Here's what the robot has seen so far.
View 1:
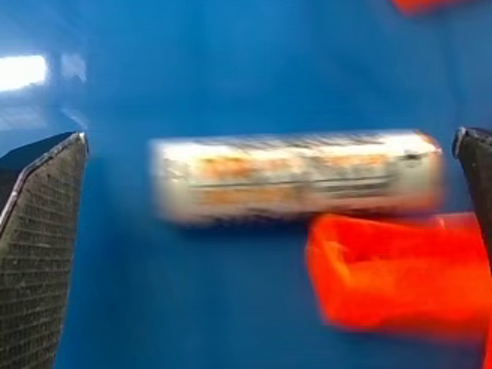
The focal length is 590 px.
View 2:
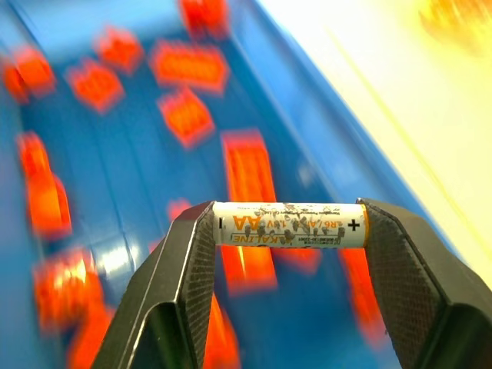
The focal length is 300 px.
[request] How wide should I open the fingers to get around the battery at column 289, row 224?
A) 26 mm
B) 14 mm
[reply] B
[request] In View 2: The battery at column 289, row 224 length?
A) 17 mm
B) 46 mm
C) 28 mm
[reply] B
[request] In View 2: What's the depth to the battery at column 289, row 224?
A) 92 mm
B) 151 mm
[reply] A
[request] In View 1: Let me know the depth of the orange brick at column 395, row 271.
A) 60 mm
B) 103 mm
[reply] B
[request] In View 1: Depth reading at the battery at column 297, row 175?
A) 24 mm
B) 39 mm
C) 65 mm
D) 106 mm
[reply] D
